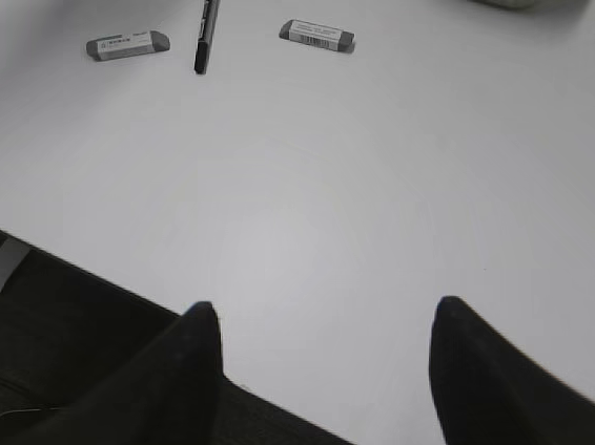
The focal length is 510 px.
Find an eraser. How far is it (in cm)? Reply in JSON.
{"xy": [303, 32], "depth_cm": 44.1}
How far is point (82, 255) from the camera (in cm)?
35.7
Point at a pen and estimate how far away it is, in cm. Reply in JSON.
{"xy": [209, 28], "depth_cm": 44.6}
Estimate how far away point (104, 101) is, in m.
0.415
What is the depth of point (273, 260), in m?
0.357
